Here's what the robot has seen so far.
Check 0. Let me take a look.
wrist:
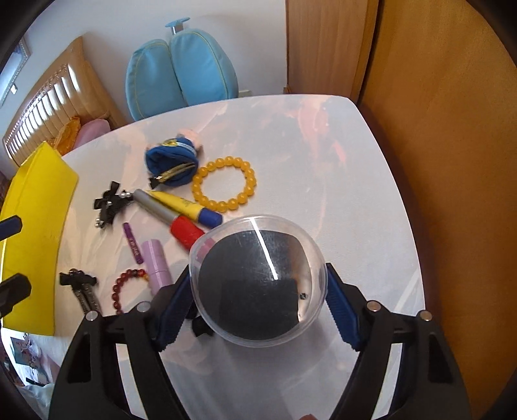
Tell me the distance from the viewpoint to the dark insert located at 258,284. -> Depth: 9.5 cm.
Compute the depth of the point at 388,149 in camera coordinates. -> I'd estimate 26.1 cm.
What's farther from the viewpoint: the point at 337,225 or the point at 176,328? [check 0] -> Farther: the point at 337,225
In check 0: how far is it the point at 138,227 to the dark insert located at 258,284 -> approx 19.3 cm
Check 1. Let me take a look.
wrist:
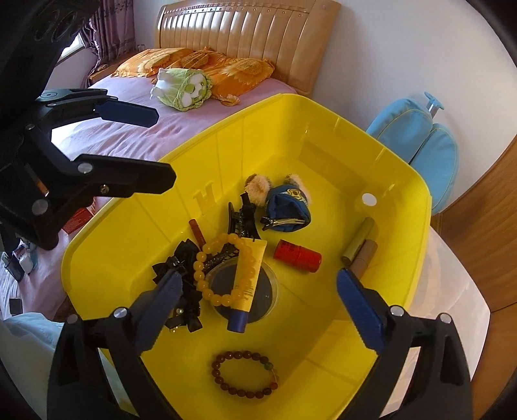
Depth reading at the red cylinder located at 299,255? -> Maybe 21.7 cm.
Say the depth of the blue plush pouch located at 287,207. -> 21.8 cm.
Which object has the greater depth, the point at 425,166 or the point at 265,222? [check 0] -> The point at 425,166, by depth.
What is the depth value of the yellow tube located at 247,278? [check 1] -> 18.2 cm or so.
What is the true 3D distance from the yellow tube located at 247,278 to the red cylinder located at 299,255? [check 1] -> Roughly 6.8 cm.
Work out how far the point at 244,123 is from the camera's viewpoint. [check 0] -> Close to 27.0 cm.
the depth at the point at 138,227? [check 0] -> Maybe 21.2 cm.
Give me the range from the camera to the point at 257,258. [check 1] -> It's about 19.5 cm away.
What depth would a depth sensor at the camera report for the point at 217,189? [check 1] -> Maybe 25.1 cm.
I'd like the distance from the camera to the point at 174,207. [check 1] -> Roughly 20.1 cm from the viewpoint.
